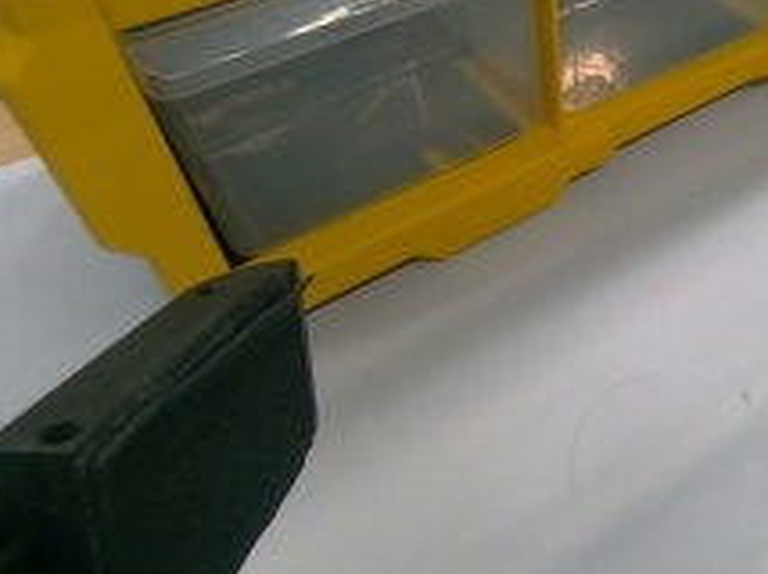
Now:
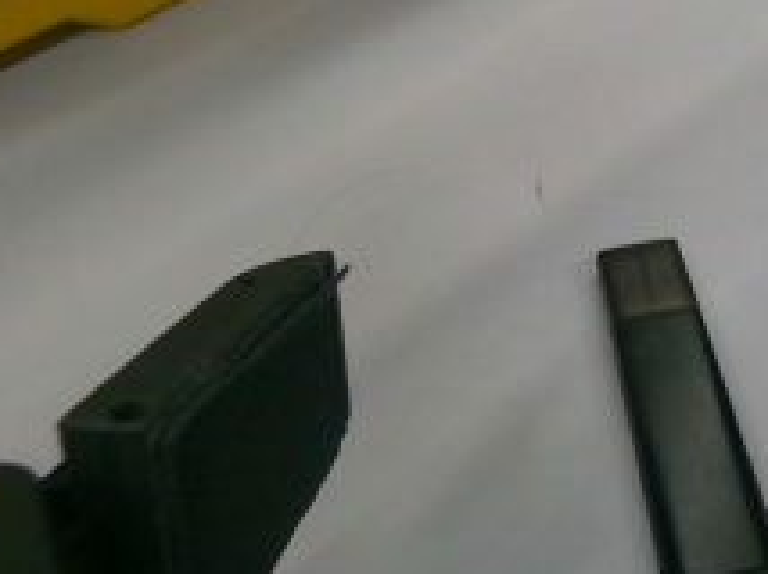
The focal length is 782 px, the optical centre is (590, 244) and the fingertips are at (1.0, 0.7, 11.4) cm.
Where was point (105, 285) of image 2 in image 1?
[451, 448]
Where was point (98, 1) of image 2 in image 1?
[432, 244]
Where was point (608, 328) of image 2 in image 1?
out of view
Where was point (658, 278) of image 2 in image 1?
out of view
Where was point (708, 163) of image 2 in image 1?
out of view
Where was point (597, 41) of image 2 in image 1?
out of view
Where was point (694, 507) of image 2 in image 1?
out of view
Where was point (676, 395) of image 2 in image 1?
out of view
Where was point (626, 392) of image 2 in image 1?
out of view
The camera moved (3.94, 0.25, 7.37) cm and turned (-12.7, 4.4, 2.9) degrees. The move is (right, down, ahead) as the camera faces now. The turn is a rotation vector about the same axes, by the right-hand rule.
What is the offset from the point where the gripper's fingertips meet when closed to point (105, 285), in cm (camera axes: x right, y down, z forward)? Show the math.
Match in image 1: (451, 448)
Lens distortion: small
With the camera's turn undone = (451, 448) rotated by (12.7, -4.4, -2.9) degrees = (400, 280)
Parallax in x = 400 - 105 = 295 px
Pixels from centre = 400 - 590 = -190 px
Depth = (focal length × move right - pixels from centre × move ahead) / parallax = (782 × 3.94 - (-190) × 7.37) / 295 = (3081.08 - (-1400.3)) / 295 = 4481.38 / 295 = 15.2 cm
Right of the camera = (x - centre x) × depth / focal length = (105 - 590) × 15.2 / 782 = -9.4 cm
Down from the camera = (y - centre y) × depth / focal length = (285 - 244) × 15.2 / 782 = 0.8 cm
Offset = (right, down, depth) - fingertips = (-9.4, 0.8, 15.2) - (1.0, 0.7, 11.4) = (-10.4, 0.1, 3.8) cm
Would closing now pinch that exact spot? no
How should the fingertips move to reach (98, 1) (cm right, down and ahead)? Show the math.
Match in image 1: (432, 244)
Lens distortion: small
With the camera's turn undone = (432, 244) rotated by (12.7, -4.4, -2.9) degrees = (359, 76)
Parallax in x = 359 - 98 = 261 px
Pixels from centre = 359 - 590 = -231 px
Depth = (focal length × move right - pixels from centre × move ahead) / parallax = (782 × 3.94 - (-231) × 7.37) / 261 = (3081.08 - (-1702.47)) / 261 = 4783.55 / 261 = 18.3 cm
Right of the camera = (x - centre x) × depth / focal length = (98 - 590) × 18.3 / 782 = -11.5 cm
Down from the camera = (y - centre y) × depth / focal length = (1 - 244) × 18.3 / 782 = -5.7 cm
Offset = (right, down, depth) - fingertips = (-11.5, -5.7, 18.3) - (1.0, 0.7, 11.4) = (-12.5, -6.4, 6.9) cm
Would closing now pinch that exact spot? no
